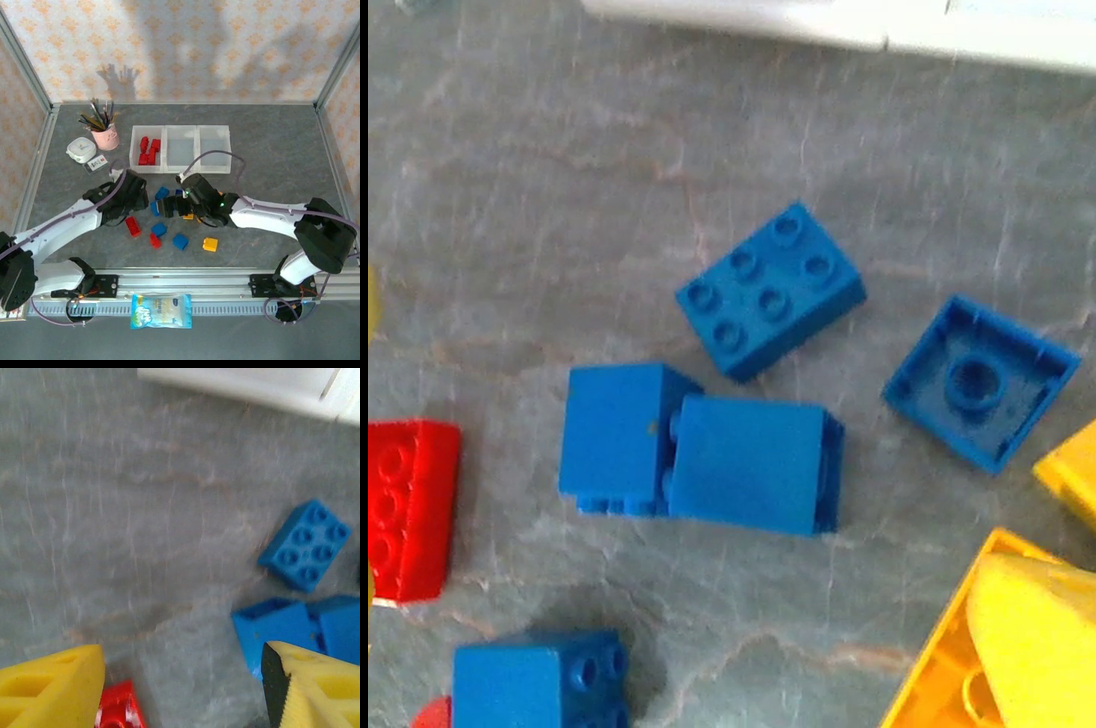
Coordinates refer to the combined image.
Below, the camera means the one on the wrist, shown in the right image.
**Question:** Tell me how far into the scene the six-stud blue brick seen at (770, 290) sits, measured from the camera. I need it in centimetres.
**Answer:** 17.0

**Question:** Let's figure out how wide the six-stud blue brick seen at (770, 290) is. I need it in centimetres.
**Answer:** 4.7

